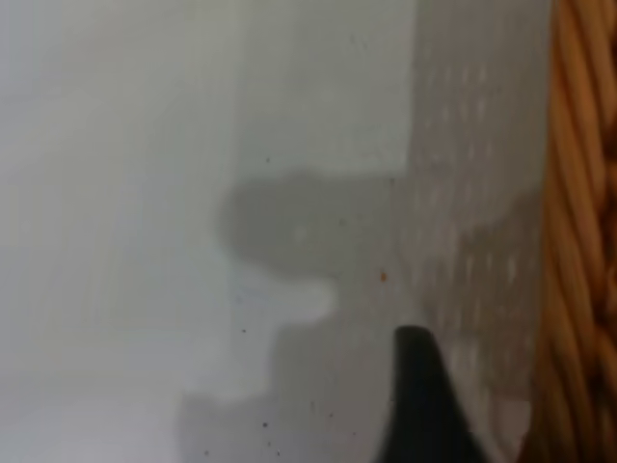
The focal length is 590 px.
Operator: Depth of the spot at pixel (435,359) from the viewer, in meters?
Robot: 0.113 m
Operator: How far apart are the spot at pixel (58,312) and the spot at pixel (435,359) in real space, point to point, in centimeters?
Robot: 14.0 cm
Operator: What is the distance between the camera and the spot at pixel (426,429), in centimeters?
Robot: 9.0 cm
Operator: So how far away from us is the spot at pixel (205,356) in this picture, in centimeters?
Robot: 19.5 cm
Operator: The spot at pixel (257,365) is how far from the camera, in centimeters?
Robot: 19.3 cm
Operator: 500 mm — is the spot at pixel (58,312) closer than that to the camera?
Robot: Yes
